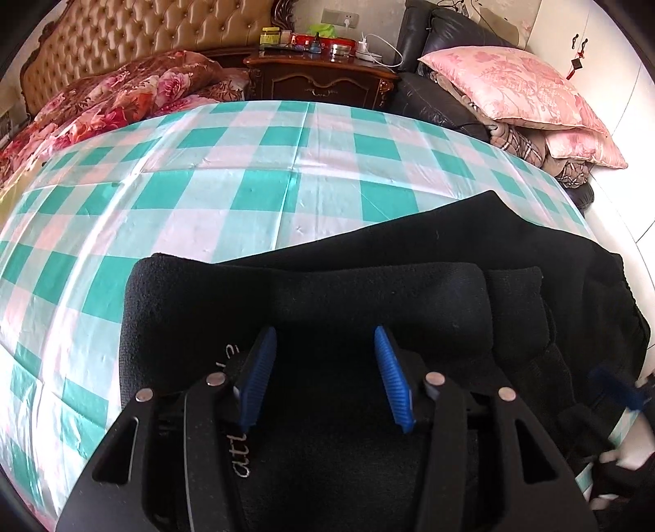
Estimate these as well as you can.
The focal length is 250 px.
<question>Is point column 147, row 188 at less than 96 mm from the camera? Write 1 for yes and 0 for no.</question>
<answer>0</answer>
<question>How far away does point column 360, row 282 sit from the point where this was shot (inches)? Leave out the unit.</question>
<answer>4.9</answer>
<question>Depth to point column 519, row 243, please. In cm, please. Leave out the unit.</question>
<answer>18.5</answer>
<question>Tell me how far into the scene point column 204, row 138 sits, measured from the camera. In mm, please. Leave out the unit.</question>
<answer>268</answer>
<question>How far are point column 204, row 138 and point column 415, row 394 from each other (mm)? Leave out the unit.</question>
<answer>340</answer>
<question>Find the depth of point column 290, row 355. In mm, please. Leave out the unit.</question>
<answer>116</answer>
